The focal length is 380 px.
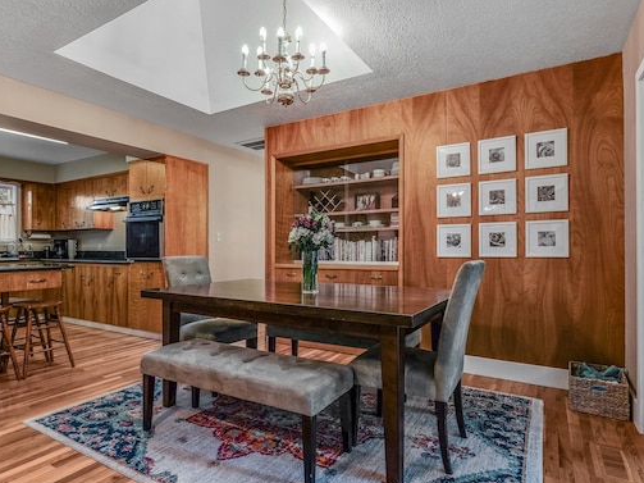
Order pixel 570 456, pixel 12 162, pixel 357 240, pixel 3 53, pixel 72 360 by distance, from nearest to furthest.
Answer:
1. pixel 570 456
2. pixel 3 53
3. pixel 72 360
4. pixel 357 240
5. pixel 12 162

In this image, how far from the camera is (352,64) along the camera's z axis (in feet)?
10.5

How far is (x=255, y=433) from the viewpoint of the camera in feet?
7.21

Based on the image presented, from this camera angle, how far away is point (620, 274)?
2800mm

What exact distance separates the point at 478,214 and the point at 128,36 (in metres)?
3.29

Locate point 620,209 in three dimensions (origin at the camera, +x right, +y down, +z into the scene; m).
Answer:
(2.17, -0.23, 2.81)

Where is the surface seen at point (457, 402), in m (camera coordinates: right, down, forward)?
(0.77, 0.91, 2.16)

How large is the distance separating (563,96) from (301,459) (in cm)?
317

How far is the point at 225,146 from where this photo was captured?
556 cm

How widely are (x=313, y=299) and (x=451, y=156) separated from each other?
209cm

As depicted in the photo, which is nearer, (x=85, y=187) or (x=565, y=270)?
(x=565, y=270)

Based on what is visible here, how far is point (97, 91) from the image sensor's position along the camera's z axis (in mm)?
3497

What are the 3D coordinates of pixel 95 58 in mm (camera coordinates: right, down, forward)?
(-1782, -1437, 3045)

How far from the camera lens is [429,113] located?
141 inches

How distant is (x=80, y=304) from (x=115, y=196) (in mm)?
1623

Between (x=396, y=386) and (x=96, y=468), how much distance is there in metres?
1.51

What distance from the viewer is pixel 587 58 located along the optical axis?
9.54 ft

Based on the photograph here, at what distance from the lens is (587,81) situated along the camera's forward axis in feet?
9.67

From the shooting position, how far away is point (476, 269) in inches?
72.1

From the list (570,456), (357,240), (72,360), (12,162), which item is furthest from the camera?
(12,162)

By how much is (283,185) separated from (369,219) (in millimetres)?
1106

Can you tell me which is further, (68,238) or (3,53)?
(68,238)

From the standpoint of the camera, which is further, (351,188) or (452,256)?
(351,188)
